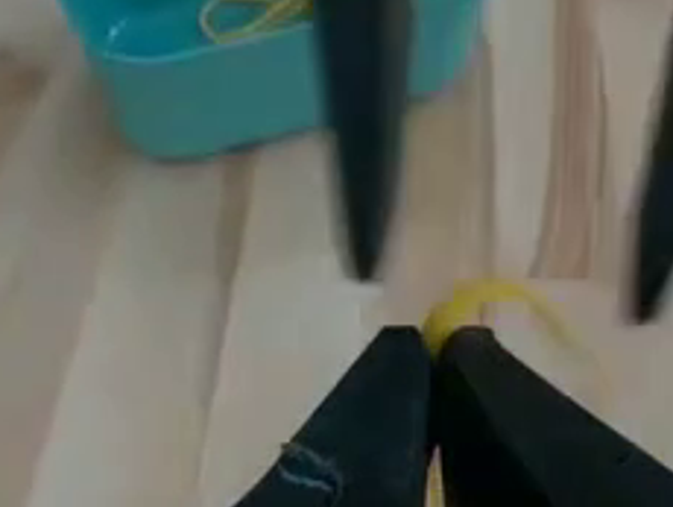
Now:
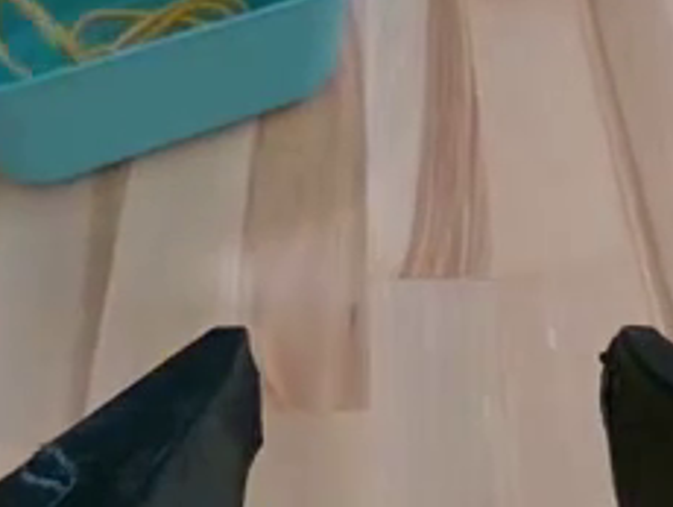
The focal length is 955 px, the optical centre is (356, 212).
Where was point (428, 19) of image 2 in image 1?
[556, 21]
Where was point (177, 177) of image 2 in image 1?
[306, 162]
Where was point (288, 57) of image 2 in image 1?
[426, 49]
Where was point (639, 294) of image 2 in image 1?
out of view
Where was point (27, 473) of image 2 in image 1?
on the gripper
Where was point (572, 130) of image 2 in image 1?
out of view
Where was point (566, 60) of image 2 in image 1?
out of view
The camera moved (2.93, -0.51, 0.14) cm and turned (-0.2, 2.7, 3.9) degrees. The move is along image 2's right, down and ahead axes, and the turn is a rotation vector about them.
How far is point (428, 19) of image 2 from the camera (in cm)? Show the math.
Match in image 1: (556, 21)
Lens distortion: small
With the camera's turn undone = (556, 21) rotated by (0.2, -2.7, -3.9) degrees = (496, 8)
Shift in x = 496 - 428 = 68 px
Pixels from centre = 496 - 356 = 140 px
Depth = (focal length * move right - pixels from centre * move ahead) / shift = (955 * 2.93 - 140 * 0.14) / 68 = (2798.15 - 19.6) / 68 = 2778.55 / 68 = 40.9 cm
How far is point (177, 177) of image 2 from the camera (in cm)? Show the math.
Match in image 1: (306, 162)
Lens distortion: small
With the camera's turn undone = (306, 162) rotated by (0.2, -2.7, -3.9) degrees = (257, 164)
Shift in x = 257 - 177 = 80 px
Pixels from centre = 257 - 356 = -99 px
Depth = (focal length * move right - pixels from centre * move ahead) / shift = (955 * 2.93 - (-99) * 0.14) / 80 = (2798.15 - (-13.86)) / 80 = 2812.01 / 80 = 35.2 cm
